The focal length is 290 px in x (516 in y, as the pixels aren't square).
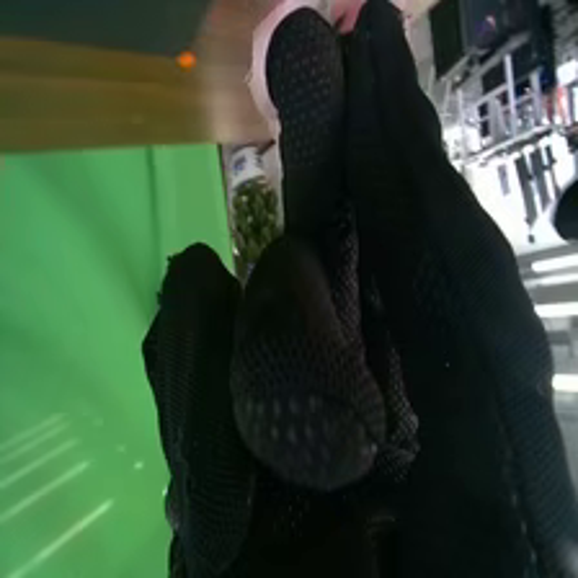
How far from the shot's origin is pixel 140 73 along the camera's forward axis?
0.842ft

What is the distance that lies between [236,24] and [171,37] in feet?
0.178

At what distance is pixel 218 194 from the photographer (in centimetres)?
138.8

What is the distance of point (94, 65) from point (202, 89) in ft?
0.349

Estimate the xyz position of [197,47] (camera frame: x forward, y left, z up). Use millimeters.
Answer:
(259, 84, 120)

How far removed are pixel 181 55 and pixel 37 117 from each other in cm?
12.6

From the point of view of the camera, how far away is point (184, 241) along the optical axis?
4.115ft

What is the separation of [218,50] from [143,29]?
70 millimetres

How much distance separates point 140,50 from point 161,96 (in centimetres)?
6.1

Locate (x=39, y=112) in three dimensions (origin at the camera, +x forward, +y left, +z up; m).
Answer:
(0.246, 0.215, 0.084)

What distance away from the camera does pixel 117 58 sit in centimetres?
23.0

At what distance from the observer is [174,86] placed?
11.44 inches

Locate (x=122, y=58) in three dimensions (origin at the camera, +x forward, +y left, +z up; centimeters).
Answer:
(23.3, 13.6, 10.4)

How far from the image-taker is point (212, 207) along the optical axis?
4.467ft

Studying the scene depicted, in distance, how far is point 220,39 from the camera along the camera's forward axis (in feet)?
0.861

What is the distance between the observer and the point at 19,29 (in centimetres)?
18.2

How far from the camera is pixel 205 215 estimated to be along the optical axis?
133.2 cm
